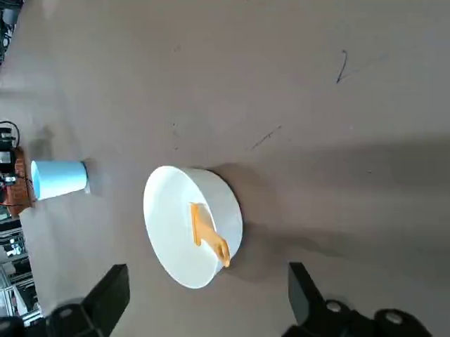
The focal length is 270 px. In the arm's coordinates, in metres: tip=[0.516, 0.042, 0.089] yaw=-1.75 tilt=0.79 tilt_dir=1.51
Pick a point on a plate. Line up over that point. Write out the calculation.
Plate: at (184, 228)
Spot straight below the gripper: (296, 220)
Offset right in the picture: about -0.131 m
Offset up in the picture: about -0.042 m
Picture right, in the arm's axes = (cos(yaw), sin(yaw)) = (cos(-1.75), sin(-1.75)) = (-0.178, -0.984)
Picture up, in the arm's axes = (-sin(yaw), cos(yaw)) = (0.984, -0.178)
Move = offset right * picture right + offset up * picture up = -0.131 * (-0.178, -0.984) + (-0.042) * (0.984, -0.178) = (-0.018, 0.136) m
Goal = tip + move = (0.516, 0.042) + (-0.018, 0.136) = (0.498, 0.178) m
Distance to move = sqrt((-0.018)^2 + 0.136^2) = 0.137 m
Already lined up (within 0.02 m)? 0.137 >= 0.02, so no
